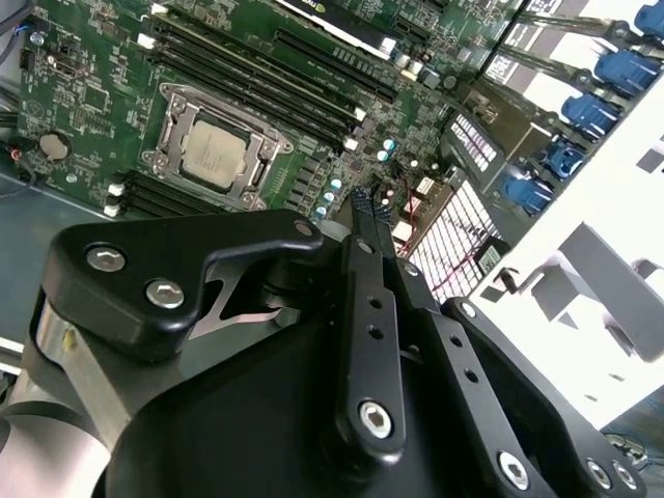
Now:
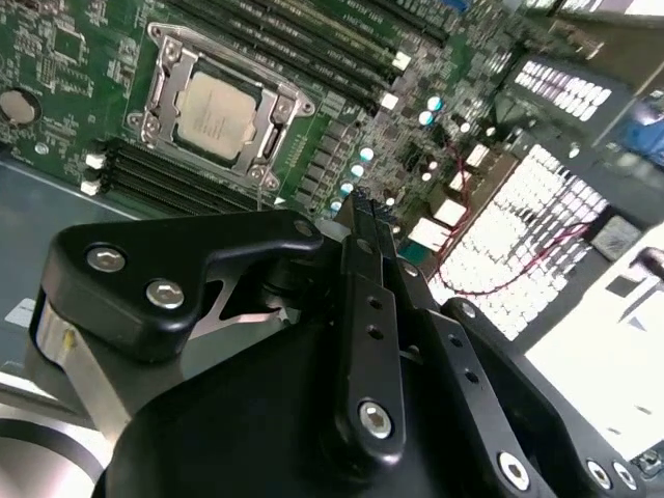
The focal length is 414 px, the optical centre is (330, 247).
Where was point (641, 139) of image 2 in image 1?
[510, 191]
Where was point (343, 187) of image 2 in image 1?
[318, 209]
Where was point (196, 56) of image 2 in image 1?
[198, 108]
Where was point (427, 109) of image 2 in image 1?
[384, 149]
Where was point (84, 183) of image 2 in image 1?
[106, 206]
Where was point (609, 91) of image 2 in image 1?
[495, 153]
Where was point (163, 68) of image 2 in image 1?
[171, 117]
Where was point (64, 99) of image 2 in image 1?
[91, 139]
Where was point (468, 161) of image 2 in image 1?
[418, 189]
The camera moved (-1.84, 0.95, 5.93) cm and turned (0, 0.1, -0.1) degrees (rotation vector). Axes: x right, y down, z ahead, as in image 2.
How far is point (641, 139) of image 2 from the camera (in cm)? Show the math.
Match in image 1: (510, 191)
Lens distortion: small
Corrected for the turn = (510, 191) rotated by (0, -0.1, 0.1) degrees = (509, 191)
Shift in x = 509 - 641 = -132 px
Pixels from centre = 509 - 330 = 179 px
Depth = (focal length * move right - pixels from centre * move ahead) / shift = (414 * (-1.84) - 179 * 5.93) / (-132) = (-761.76 - 1061.47) / (-132) = -1823.23 / (-132) = 13.8 cm
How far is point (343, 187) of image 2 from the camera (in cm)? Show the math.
Match in image 1: (318, 209)
Lens distortion: small
Corrected for the turn = (318, 209) rotated by (0, -0.1, 0.1) degrees = (317, 209)
Shift in x = 317 - 343 = -26 px
Pixels from centre = 317 - 330 = -13 px
Depth = (focal length * move right - pixels from centre * move ahead) / shift = (414 * (-1.84) - (-13) * 5.93) / (-26) = (-761.76 - (-77.09)) / (-26) = -684.67 / (-26) = 26.3 cm
